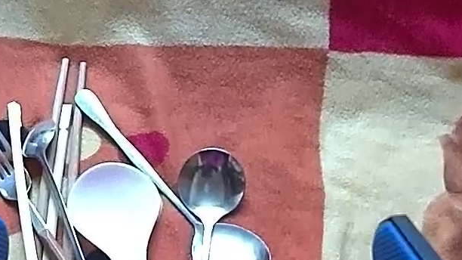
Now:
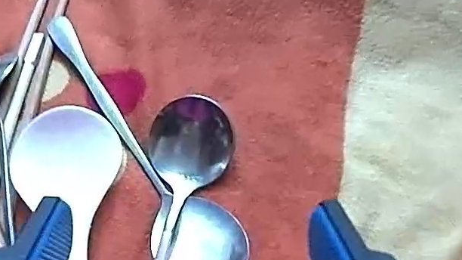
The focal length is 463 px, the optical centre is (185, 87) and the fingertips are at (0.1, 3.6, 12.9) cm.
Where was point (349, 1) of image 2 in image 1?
[314, 70]
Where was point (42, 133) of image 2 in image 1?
[91, 185]
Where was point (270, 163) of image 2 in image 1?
[270, 194]
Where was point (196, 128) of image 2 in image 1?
[220, 172]
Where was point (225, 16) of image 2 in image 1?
[220, 87]
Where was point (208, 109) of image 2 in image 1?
[225, 158]
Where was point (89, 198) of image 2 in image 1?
[140, 234]
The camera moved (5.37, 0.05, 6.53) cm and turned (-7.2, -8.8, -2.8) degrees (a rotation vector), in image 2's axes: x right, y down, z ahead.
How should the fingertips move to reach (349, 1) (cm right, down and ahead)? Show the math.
Same point in image 1: (314, 70)
Lens distortion: too large to triangulate
Depth: about 24.3 cm
Right of the camera: about 9.2 cm
Down from the camera: about -4.8 cm
Offset = (right, down, depth) - fingertips = (9.2, -4.8, 24.3) - (0.1, 3.6, 12.9) = (9.1, -8.4, 11.4) cm
Between the fingers? no
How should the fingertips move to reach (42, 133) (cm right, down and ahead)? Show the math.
Same point in image 1: (91, 185)
Lens distortion: small
Corrected for the turn = (91, 185) rotated by (7.2, 8.8, 2.8) degrees = (161, 121)
Parallax in x = 161 - 42 = 119 px
Pixels from centre = 161 - 185 = -24 px
Depth = (focal length * move right - pixels from centre * move ahead) / parallax = (463 * 5.37 - (-24) * 6.53) / 119 = (2486.31 - (-156.72)) / 119 = 2643.03 / 119 = 22.2 cm
Right of the camera: about -7.1 cm
Down from the camera: about 2.3 cm
Offset = (right, down, depth) - fingertips = (-7.1, 2.3, 22.2) - (0.1, 3.6, 12.9) = (-7.2, -1.3, 9.3) cm
Between the fingers? no
